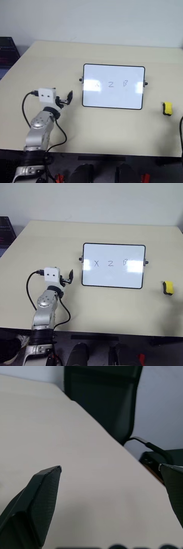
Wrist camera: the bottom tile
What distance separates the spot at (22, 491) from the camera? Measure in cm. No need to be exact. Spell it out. seven centimetres
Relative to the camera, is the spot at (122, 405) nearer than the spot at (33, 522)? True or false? false
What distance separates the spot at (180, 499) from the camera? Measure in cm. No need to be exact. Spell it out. eight centimetres
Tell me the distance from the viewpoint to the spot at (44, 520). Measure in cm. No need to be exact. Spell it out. seven centimetres
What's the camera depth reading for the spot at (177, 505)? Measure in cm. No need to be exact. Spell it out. eight centimetres
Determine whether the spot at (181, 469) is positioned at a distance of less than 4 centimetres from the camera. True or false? false
